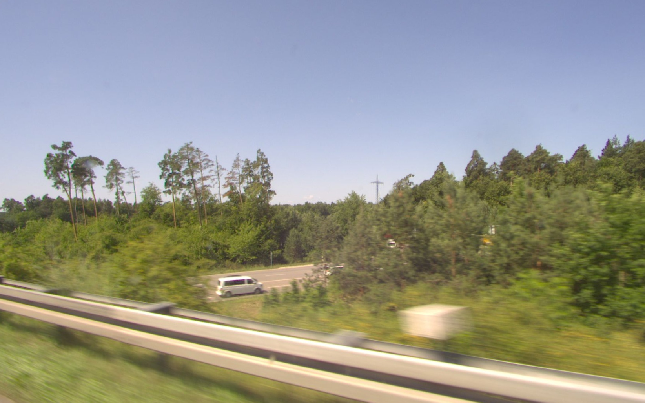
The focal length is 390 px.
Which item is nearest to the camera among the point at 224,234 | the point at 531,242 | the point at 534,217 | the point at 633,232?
the point at 633,232

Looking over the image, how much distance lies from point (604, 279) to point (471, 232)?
28.9ft

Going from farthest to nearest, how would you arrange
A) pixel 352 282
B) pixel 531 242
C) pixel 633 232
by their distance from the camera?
1. pixel 352 282
2. pixel 531 242
3. pixel 633 232

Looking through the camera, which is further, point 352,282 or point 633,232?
point 352,282

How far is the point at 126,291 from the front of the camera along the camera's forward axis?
915 cm

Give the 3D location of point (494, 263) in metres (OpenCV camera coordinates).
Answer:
(10.08, 3.50, 22.31)

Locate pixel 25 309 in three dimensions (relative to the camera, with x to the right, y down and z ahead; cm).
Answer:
(-334, 117, 433)

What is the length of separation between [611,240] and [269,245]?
61667 millimetres

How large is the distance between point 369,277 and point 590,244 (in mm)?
11458

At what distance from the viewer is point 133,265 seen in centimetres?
926

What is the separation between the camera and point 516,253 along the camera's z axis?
23.6 m

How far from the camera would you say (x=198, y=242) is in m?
68.6

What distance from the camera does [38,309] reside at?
13.8 feet

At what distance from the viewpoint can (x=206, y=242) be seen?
2860 inches

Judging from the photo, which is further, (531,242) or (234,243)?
(234,243)

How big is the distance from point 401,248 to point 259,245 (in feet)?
188

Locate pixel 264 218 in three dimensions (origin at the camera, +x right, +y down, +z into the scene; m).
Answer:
(-12.07, 3.38, 79.84)

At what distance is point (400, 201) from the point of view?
23078 mm

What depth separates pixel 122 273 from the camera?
9.61 metres

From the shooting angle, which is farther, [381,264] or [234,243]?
[234,243]

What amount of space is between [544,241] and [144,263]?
63.5ft

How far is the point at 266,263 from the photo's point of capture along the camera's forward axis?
238 ft

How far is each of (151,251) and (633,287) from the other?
65.7 feet
